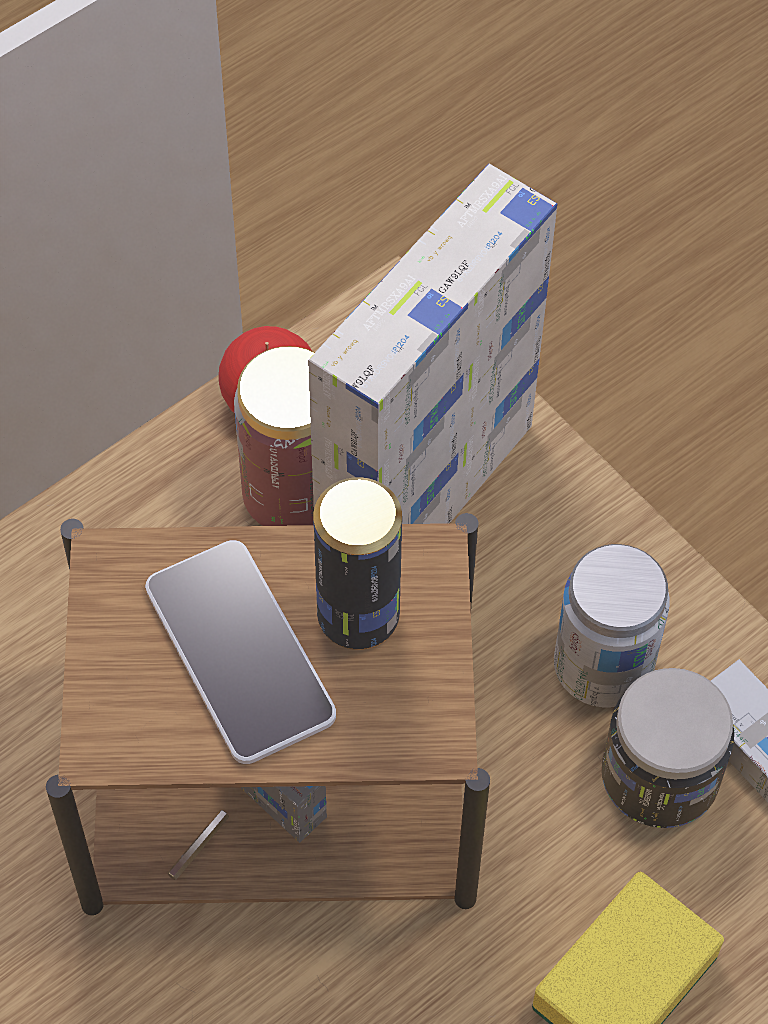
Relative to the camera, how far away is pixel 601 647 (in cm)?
161.7

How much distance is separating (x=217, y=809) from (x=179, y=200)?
0.676 m

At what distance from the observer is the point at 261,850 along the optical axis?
5.378ft

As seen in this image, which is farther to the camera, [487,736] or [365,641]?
[487,736]

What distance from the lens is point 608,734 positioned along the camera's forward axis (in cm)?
162.8

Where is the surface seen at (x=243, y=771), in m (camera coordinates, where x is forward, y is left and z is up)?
(1.449, 0.087, -0.161)

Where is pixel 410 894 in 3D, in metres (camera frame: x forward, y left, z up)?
(1.624, -0.018, -0.266)

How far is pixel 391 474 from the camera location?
1595mm

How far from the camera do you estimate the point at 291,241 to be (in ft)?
9.278

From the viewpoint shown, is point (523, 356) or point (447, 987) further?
point (523, 356)

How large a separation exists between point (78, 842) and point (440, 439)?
0.381m

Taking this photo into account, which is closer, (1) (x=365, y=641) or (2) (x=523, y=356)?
(1) (x=365, y=641)

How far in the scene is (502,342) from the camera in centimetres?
164.2

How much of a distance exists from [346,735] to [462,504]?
35.9 centimetres

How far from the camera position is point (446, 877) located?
163.0 centimetres

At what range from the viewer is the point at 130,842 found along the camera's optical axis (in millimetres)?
1642

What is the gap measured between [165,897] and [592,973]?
30.0 centimetres
